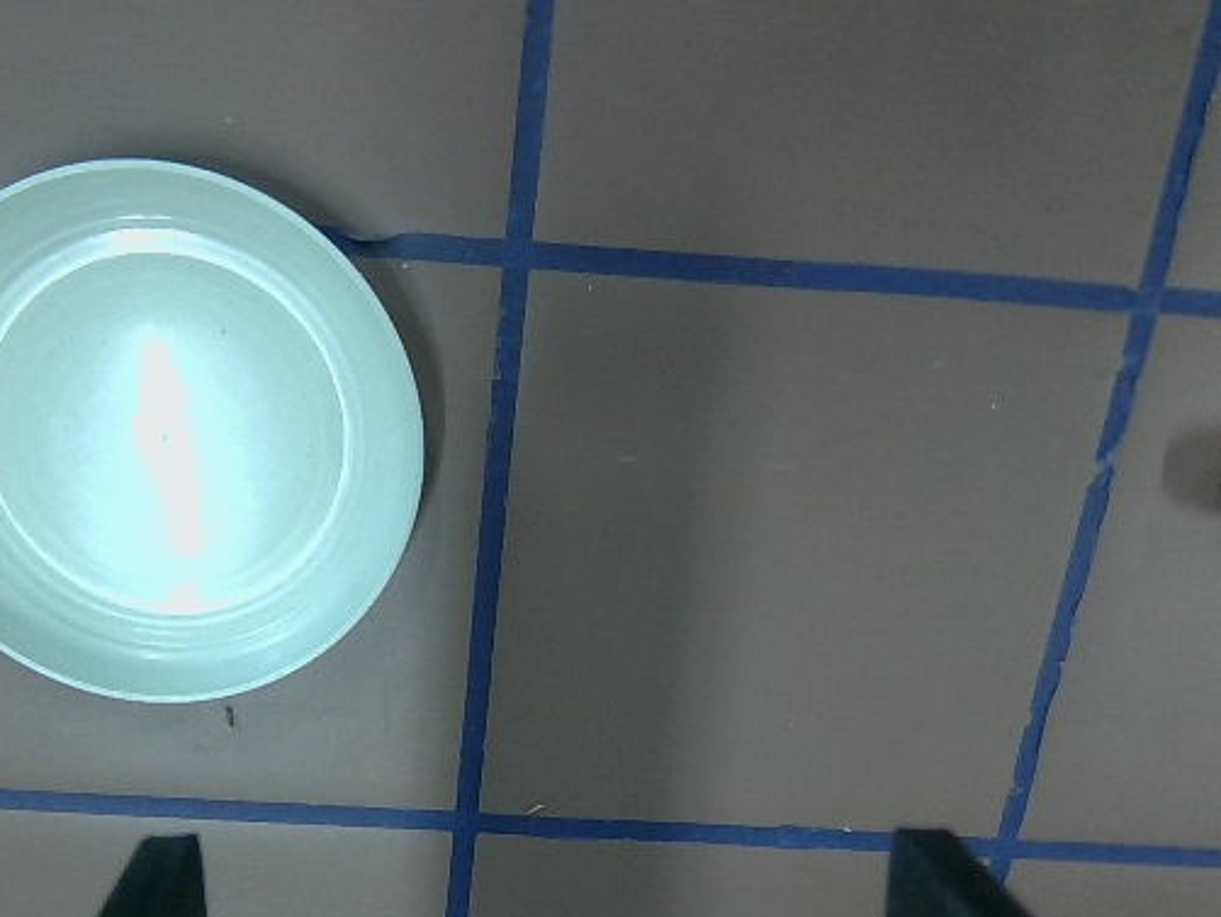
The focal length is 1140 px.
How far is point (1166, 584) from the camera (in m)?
0.465
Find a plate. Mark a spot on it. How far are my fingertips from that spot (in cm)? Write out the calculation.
Where the fingertips would meet: pixel (544, 856), depth ≈ 15.9 cm
Plate: pixel (147, 412), depth ≈ 42.3 cm
Forward = object depth − fingertip depth = 42.3 − 15.9 = 26.4 cm
Right of the fingertips ≈ -12.9 cm
Down from the fingertips ≈ -10.1 cm
Distance = √(forward² + right² + down²) = √(26.4² + (-12.9)² + (-10.1)²) = 31.1 cm
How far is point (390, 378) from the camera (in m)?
0.410
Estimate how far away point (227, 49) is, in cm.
39.1
